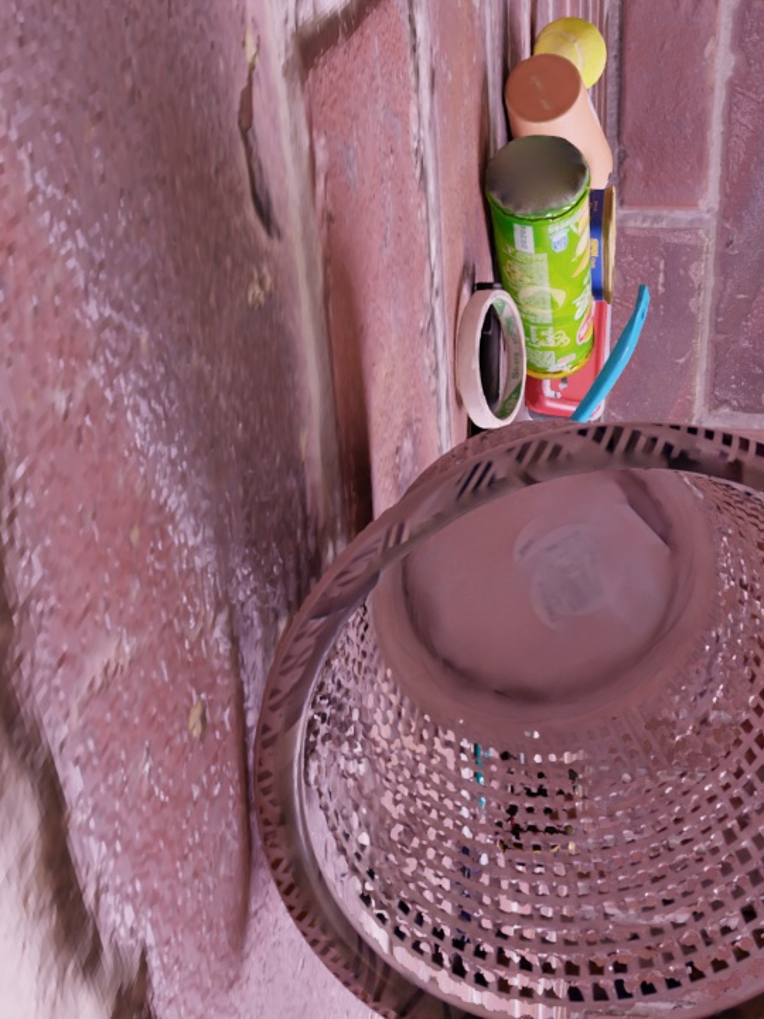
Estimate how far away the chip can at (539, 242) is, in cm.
94.9
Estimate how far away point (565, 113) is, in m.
0.969
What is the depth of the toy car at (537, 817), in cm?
117.8
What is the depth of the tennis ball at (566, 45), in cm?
115.4
